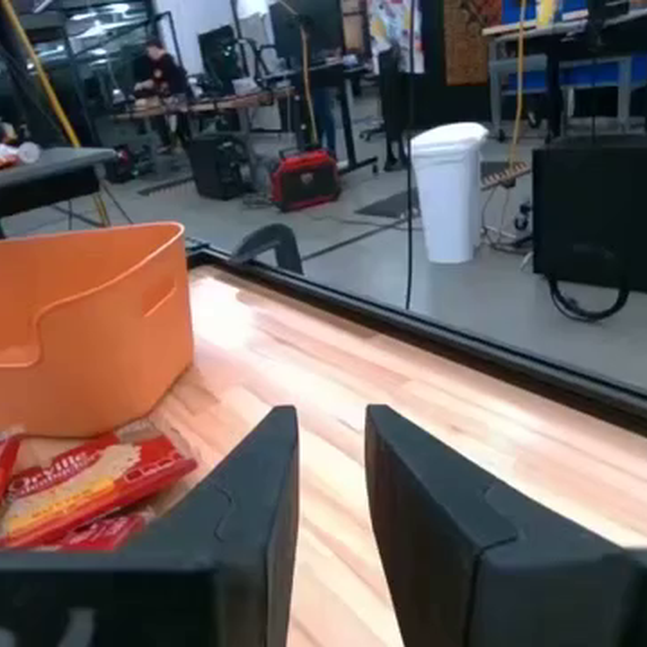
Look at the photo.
To bring the tool in line with the orange basket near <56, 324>, nudge it left.
Only counting the approach direction, the packet near <119, 468> is forward of the fingertip plane by 22 cm.
The gripper's vertical error to the packet near <119, 468>, expressed in its own frame, is 16 cm down.
To be level with the orange basket, the gripper must still advance 27 cm.
The lateral offset of the packet near <119, 468> from the gripper fingertips is 11 cm left.
